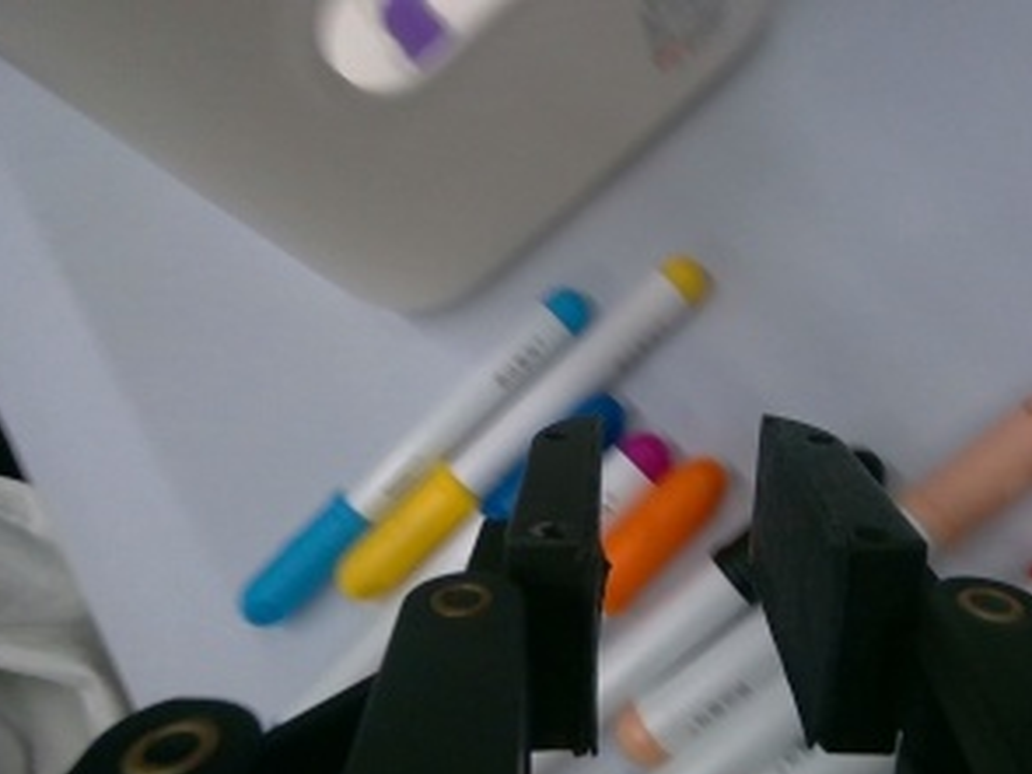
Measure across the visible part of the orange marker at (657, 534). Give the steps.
Actual span ≈ 1.6 cm
Opposite edges: (630, 508), (676, 552)
Span in pixels = sqrt((676 - 630)^2 + (552 - 508)^2) = 64 px
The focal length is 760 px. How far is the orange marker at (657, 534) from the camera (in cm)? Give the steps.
Depth = focal length * actual span / span in pixels = 760 * 1.6 / 64 = 19.0 cm
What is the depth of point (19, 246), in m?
0.312
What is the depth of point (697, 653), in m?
0.187
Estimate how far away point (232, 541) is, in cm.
24.5
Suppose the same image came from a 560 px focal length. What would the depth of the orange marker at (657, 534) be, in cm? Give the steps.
Depth = focal length * actual span / span in pixels = 560 * 1.6 / 64 = 14.0 cm
